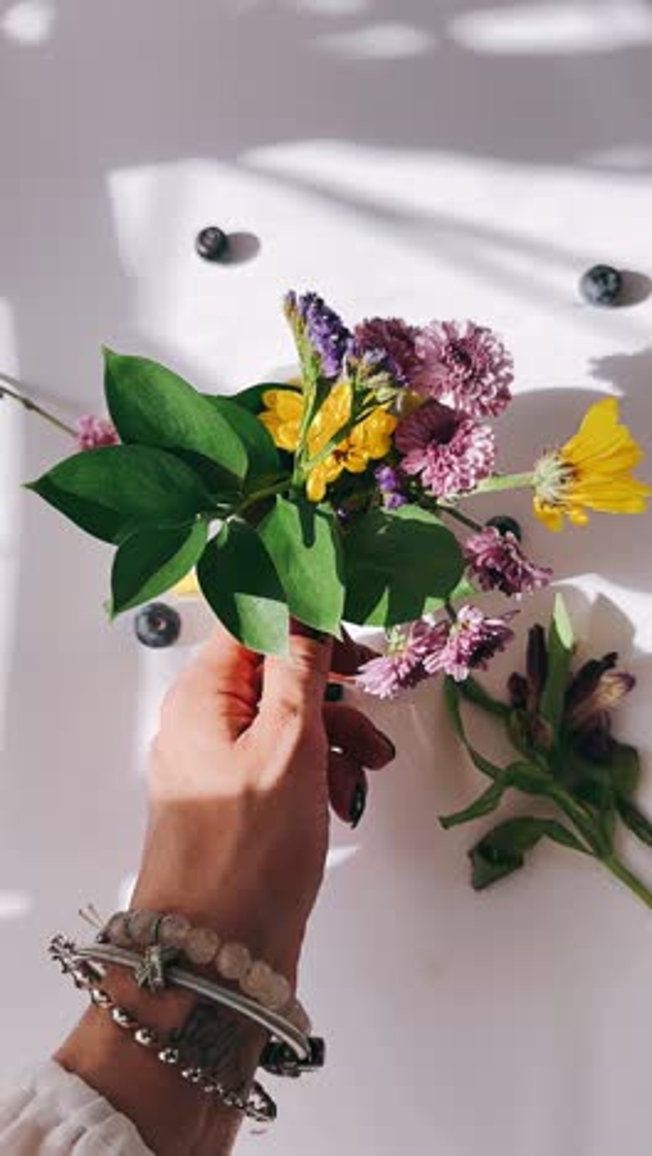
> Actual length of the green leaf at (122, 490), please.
about 47 millimeters
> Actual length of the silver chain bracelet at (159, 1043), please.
about 79 millimeters
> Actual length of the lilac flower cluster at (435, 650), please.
about 45 millimeters
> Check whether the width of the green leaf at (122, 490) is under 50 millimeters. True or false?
true
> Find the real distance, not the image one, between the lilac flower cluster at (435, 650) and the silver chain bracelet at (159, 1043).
about 132 millimeters
